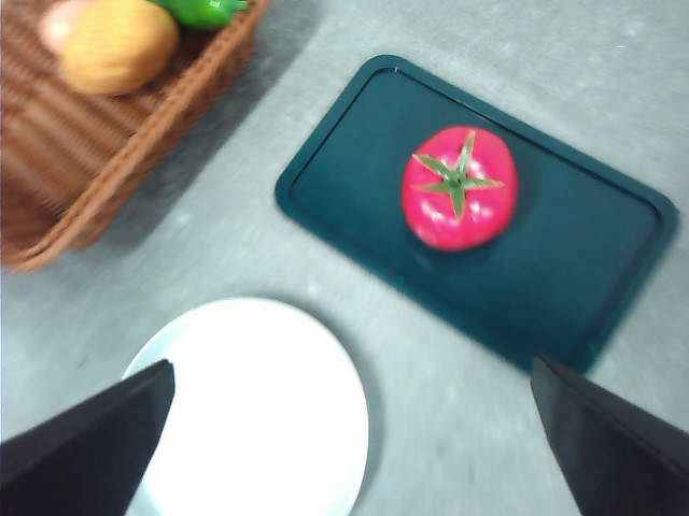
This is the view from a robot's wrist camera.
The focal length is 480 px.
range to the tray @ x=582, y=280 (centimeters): 34.0
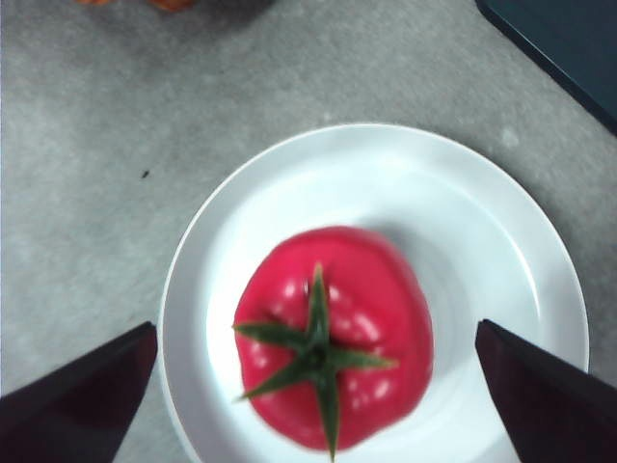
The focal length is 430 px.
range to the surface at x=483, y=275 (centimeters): 19.7
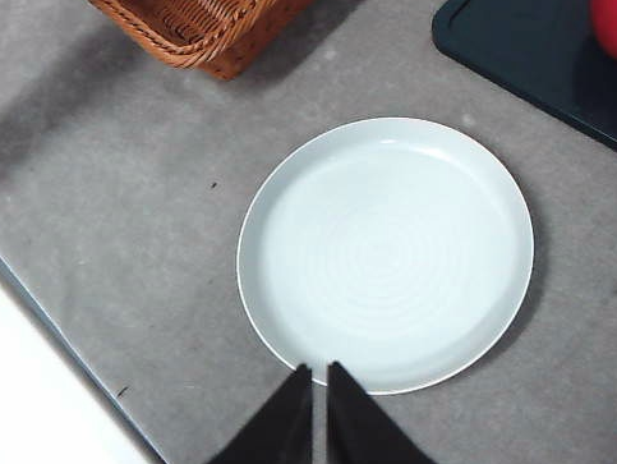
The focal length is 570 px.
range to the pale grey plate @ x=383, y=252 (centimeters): 37.0
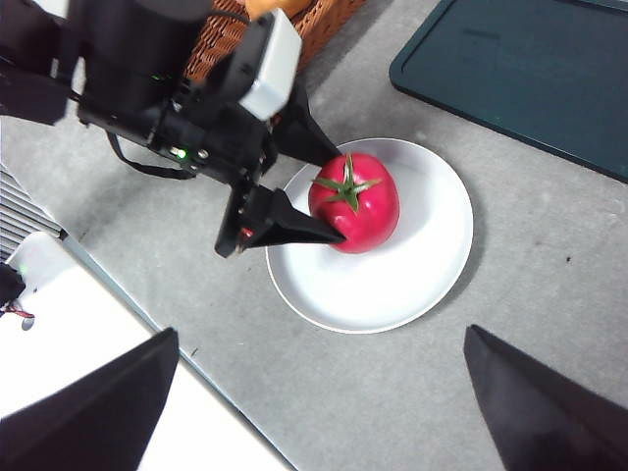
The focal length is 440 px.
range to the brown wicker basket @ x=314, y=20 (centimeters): 43.9
